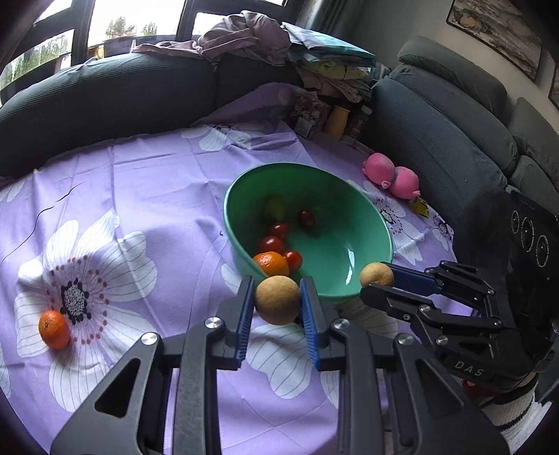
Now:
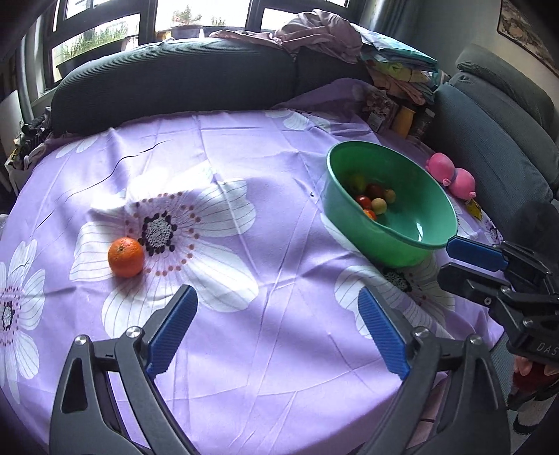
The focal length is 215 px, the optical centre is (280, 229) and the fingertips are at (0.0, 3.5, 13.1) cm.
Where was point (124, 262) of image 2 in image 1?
[52, 337]
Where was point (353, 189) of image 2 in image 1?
[269, 219]
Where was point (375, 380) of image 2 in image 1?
[301, 434]
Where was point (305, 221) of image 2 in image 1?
[205, 278]
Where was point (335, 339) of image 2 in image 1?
[250, 402]
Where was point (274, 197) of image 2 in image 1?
[173, 251]
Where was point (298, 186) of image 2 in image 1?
[200, 232]
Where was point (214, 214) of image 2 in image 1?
[118, 277]
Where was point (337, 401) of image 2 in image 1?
out of view
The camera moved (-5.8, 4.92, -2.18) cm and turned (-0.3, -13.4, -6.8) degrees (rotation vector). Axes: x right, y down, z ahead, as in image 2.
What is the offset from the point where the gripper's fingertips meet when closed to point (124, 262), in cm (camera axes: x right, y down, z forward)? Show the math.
Same point in image 1: (52, 337)
Lens distortion: too large to triangulate
Depth by eye: about 16.7 cm
Right of the camera: about -15.2 cm
Down from the camera: about 3.3 cm
From the fingertips = (right, down, depth) - fingertips = (-15.2, 3.3, 16.7) - (0.0, 3.5, 13.1) = (-15.2, -0.2, 3.6) cm
Is that point where the fingertips would close? no
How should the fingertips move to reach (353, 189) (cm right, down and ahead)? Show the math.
Same point in image 1: (269, 219)
Lens distortion: too large to triangulate
Depth by eye: about 31.8 cm
Right of the camera: about 11.5 cm
Down from the camera: about -6.2 cm
From the fingertips = (right, down, depth) - fingertips = (11.5, -6.2, 31.8) - (0.0, 3.5, 13.1) = (11.5, -9.7, 18.7) cm
Is that point where the fingertips would close? no
